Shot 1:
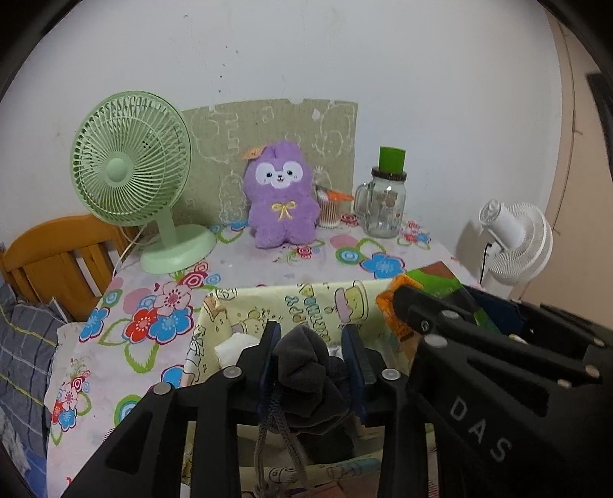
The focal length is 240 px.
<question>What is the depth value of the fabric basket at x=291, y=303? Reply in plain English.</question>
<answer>Its depth is about 20.6 centimeters.</answer>
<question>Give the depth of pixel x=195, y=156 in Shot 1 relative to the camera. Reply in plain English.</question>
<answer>Roughly 43.8 centimeters.</answer>
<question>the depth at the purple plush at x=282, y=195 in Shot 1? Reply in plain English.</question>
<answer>The depth is 41.3 centimeters.</answer>
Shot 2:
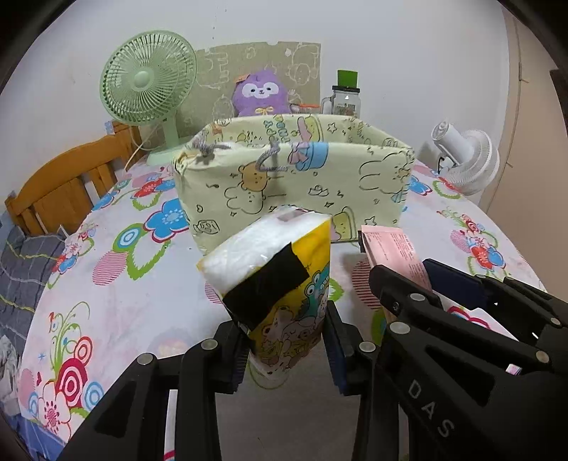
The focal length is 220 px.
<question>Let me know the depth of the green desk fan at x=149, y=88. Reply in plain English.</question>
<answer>It's roughly 26.9 centimeters from the lens.</answer>
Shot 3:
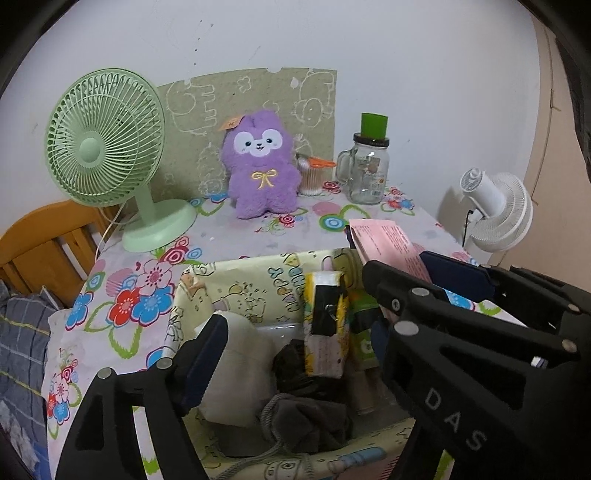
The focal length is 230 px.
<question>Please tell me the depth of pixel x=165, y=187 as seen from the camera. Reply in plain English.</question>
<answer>Approximately 45.5 centimeters.</answer>
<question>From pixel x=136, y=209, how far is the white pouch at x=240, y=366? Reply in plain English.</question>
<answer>Approximately 49.7 centimeters.</answer>
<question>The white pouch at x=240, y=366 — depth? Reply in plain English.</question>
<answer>Maybe 14.6 centimeters.</answer>
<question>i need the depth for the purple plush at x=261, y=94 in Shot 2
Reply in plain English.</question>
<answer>That's 43.1 centimeters.</answer>
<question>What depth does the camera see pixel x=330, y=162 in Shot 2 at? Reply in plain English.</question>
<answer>Roughly 14.5 centimeters from the viewpoint.</answer>
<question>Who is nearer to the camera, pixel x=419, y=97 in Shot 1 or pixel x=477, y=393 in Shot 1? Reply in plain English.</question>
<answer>I'd say pixel x=477, y=393 in Shot 1.</answer>
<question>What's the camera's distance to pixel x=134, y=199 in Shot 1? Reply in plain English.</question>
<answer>Approximately 26.1 centimeters.</answer>
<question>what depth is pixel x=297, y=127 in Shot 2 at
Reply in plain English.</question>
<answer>It's 25.4 centimeters away.</answer>
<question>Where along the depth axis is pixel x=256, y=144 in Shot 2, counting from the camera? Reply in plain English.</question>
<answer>26.2 centimeters or so.</answer>
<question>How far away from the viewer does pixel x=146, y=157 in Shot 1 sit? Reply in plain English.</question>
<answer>It's about 23.5 centimeters away.</answer>
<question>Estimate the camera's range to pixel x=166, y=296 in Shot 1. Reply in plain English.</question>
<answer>It's about 32.8 centimeters away.</answer>
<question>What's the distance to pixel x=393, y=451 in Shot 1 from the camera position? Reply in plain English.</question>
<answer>Depth: 4.4 centimeters.</answer>
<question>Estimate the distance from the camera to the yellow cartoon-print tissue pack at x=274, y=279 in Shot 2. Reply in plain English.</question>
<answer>Somewhere near 7.0 centimeters.</answer>
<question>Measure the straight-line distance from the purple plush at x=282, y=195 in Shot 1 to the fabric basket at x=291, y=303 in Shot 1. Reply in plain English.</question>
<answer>It comes to 26.5 centimeters.</answer>
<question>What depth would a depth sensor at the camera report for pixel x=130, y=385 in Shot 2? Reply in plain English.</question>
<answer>About 4.9 centimeters from the camera.</answer>
